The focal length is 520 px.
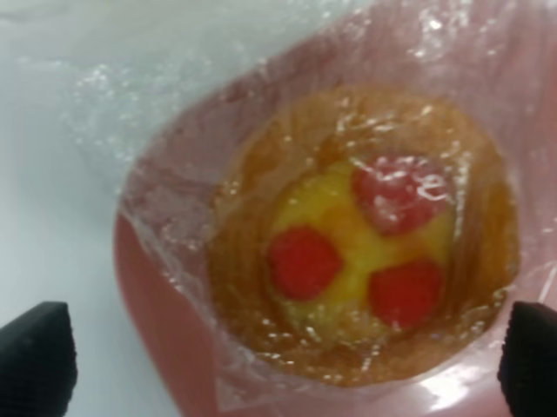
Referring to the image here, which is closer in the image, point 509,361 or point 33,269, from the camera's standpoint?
point 509,361

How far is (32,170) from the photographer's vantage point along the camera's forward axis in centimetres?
16.3

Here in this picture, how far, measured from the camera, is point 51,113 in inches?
6.30

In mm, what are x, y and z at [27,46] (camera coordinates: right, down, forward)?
(-74, -49, 157)

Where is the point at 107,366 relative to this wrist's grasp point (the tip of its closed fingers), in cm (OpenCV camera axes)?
(-5.9, 1.9, 5.0)

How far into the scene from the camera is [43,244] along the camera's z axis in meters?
0.166

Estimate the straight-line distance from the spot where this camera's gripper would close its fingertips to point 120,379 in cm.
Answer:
7.8

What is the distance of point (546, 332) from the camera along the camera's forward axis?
0.109 meters

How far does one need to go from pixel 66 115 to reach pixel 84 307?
0.198 feet

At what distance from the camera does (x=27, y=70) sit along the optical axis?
159mm

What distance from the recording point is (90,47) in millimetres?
156

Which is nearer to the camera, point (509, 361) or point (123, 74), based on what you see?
point (509, 361)

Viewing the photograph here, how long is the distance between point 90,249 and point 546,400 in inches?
5.10

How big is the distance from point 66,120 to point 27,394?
92 millimetres

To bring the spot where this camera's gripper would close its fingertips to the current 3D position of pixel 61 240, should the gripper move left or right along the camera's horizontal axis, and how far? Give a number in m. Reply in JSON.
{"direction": "left", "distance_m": 0.072}

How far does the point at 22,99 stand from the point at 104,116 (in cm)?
2.5

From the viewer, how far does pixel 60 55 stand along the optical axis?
0.157 meters

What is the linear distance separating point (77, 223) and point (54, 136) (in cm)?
2.7

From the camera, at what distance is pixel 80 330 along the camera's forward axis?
169 mm

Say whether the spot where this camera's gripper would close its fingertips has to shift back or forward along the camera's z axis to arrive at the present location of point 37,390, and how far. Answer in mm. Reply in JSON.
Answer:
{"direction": "back", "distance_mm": 23}

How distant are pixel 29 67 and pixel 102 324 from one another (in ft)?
0.269

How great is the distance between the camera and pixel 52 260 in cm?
16.6

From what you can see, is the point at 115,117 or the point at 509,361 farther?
the point at 115,117

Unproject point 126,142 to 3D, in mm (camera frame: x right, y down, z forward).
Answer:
(-45, -21, 160)

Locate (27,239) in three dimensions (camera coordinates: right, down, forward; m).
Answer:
(-0.078, 0.009, 0.166)
